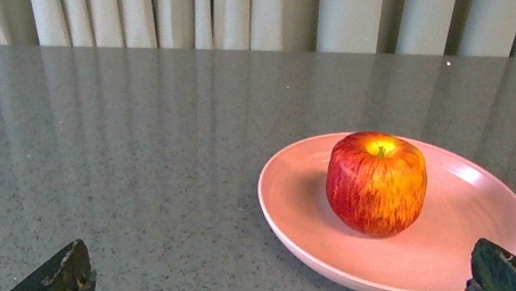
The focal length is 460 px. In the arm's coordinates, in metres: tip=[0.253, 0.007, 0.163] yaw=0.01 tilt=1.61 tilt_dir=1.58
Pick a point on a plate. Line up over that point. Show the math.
Plate: pixel (437, 252)
Spot straight below the gripper: below the image
Gap right in the image: about 0.142 m
Gap up in the image: about 0.169 m
Image right, in the arm's axes = (cos(yaw), sin(yaw)) = (cos(0.01), sin(0.01)) = (1.000, 0.010)
Image up, in the arm's axes = (-sin(yaw), cos(yaw)) = (-0.010, 1.000)
Move = gap right * image right + gap up * image up = 0.142 * (1.000, 0.010) + 0.169 * (-0.010, 1.000) = (0.140, 0.170) m
Target = tip + move = (0.253, 0.007) + (0.140, 0.170) = (0.393, 0.177) m
Distance to move = sqrt(0.140^2 + 0.170^2) = 0.220 m
Lined up already (within 0.02 m)? 0.220 >= 0.02, so no
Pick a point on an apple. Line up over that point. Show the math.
Apple: pixel (377, 184)
Spot straight below the gripper: below the image
Gap right in the image: about 0.090 m
Gap up in the image: about 0.172 m
Image right, in the arm's axes = (cos(yaw), sin(yaw)) = (cos(0.01), sin(0.01)) = (1.000, 0.010)
Image up, in the arm's axes = (-sin(yaw), cos(yaw)) = (-0.010, 1.000)
Move = gap right * image right + gap up * image up = 0.090 * (1.000, 0.010) + 0.172 * (-0.010, 1.000) = (0.088, 0.173) m
Target = tip + move = (0.253, 0.007) + (0.088, 0.173) = (0.341, 0.180) m
Distance to move = sqrt(0.088^2 + 0.173^2) = 0.194 m
Lined up already (within 0.02 m)? 0.194 >= 0.02, so no
